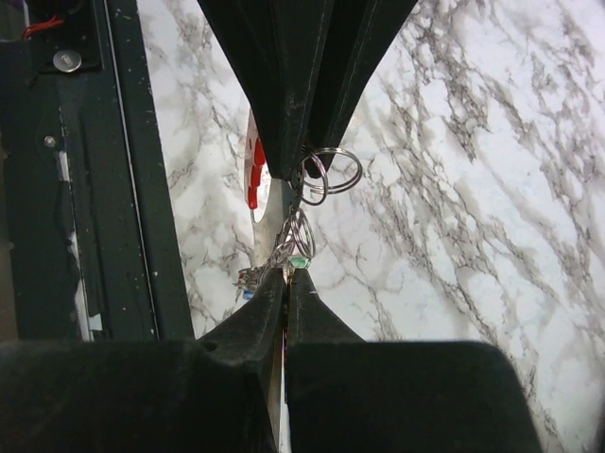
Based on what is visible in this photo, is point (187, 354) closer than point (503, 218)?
Yes

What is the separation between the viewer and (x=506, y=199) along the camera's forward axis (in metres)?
0.47

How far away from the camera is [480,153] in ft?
1.59

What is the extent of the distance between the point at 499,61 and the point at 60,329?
64.4 cm

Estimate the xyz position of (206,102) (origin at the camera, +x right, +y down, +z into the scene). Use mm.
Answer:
(-119, -152, 446)

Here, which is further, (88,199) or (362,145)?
(362,145)

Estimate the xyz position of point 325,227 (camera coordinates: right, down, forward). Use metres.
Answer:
(0.024, -0.001, 0.429)

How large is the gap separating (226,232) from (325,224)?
11.3 cm

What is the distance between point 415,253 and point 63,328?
38.2 centimetres

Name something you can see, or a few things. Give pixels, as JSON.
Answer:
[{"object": "keys", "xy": [299, 261]}]

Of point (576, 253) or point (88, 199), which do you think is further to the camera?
point (576, 253)

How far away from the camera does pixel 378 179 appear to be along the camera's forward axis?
0.45 metres

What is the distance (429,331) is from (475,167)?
22.0 centimetres

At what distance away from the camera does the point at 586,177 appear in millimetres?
501

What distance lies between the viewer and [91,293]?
0.38m

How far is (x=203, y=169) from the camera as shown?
425 mm

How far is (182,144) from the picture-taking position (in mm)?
428

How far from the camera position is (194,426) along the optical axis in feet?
0.13
